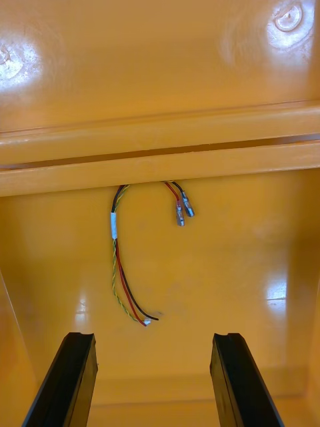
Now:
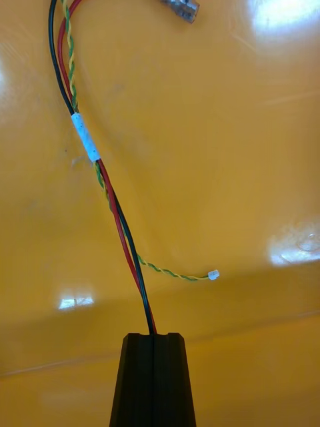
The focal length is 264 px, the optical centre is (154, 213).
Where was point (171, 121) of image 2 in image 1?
[198, 303]
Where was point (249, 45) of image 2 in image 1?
[241, 277]
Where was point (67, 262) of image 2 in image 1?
[131, 357]
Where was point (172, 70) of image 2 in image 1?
[202, 283]
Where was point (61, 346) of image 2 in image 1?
[117, 396]
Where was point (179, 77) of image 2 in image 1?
[205, 286]
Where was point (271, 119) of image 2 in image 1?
[248, 307]
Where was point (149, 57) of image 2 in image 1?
[192, 277]
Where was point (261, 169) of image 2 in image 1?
[240, 327]
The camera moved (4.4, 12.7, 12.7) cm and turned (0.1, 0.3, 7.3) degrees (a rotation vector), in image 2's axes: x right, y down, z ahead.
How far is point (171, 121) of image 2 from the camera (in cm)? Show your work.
Match in image 1: (198, 303)
Lens distortion: small
Without the rotation = (198, 303) rotated by (-0.1, -0.3, -7.3) degrees = (208, 297)
Shift in y = 297 − 121 = 176 px
Pixels from centre = 297 − 213 = 84 px
Depth = (focal length × move down − pixels from centre × move ahead) ÷ shift = (264 × 12.7 − 84 × 12.7) ÷ 176 = (3352.8 − 1066.8) ÷ 176 = 2286 ÷ 176 = 13.0 cm
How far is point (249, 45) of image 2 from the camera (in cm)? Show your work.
Match in image 1: (241, 277)
Lens distortion: small
Without the rotation = (241, 277) rotated by (-0.1, -0.3, -7.3) degrees = (247, 266)
Shift in y = 266 − 45 = 221 px
Pixels from centre = 266 − 213 = 53 px
Depth = (focal length × move down − pixels from centre × move ahead) ÷ shift = (264 × 12.7 − 53 × 12.7) ÷ 221 = (3352.8 − 673.1) ÷ 221 = 2679.7 ÷ 221 = 12.1 cm
